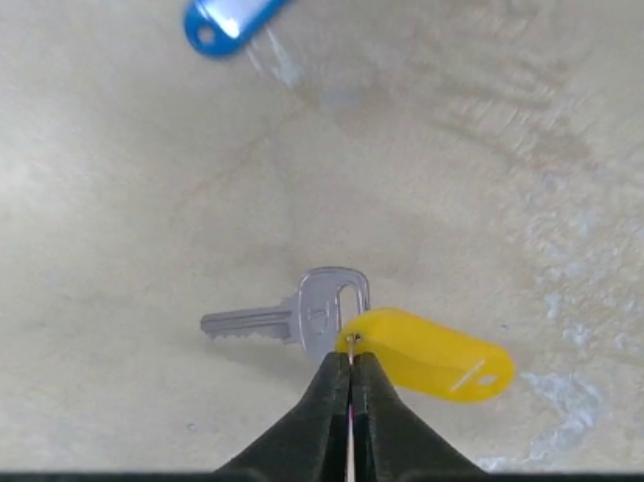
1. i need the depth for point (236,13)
219 mm
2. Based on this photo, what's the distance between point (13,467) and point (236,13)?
177 mm
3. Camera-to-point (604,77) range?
220 mm
